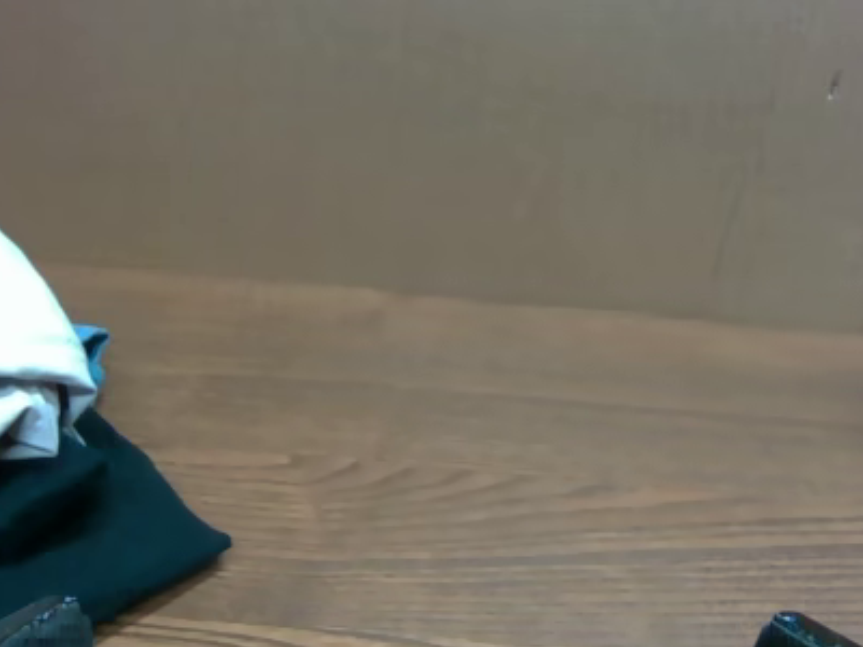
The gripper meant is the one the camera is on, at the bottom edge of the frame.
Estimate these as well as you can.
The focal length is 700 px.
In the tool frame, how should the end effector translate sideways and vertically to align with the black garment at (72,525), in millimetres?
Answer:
149 millimetres to the left, 107 millimetres down
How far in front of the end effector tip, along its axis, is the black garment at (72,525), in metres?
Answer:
0.166 metres
